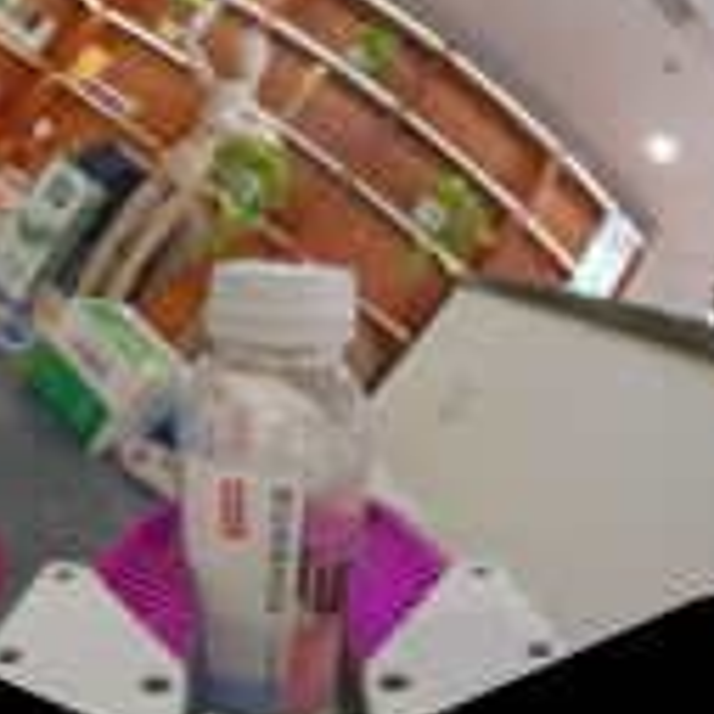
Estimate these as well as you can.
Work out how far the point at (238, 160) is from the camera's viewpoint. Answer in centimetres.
About 204.4 cm
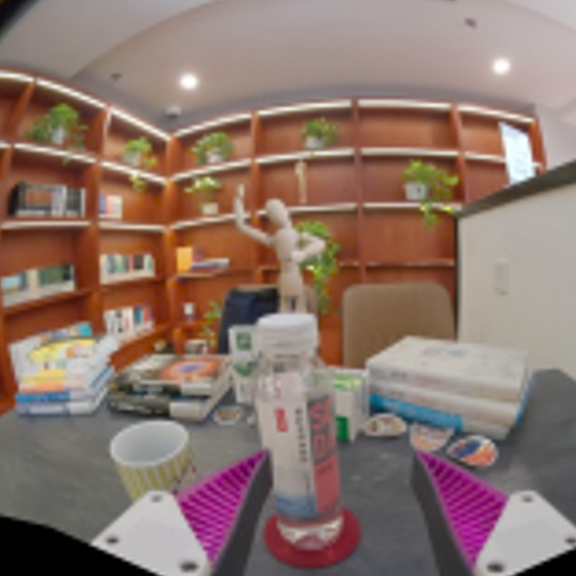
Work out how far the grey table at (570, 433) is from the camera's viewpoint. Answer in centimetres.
About 27.6 cm
